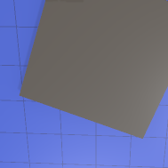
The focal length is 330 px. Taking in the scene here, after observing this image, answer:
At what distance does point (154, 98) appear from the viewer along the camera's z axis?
0.569 ft

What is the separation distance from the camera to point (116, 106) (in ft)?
0.581

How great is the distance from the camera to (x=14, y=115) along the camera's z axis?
0.191 meters

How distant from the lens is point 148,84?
0.171 metres

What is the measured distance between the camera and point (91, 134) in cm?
19.0

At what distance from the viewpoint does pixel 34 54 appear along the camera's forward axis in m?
0.173

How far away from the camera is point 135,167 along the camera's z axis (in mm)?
194

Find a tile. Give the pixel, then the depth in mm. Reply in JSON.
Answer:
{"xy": [105, 49], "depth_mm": 168}

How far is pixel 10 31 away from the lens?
0.175 m
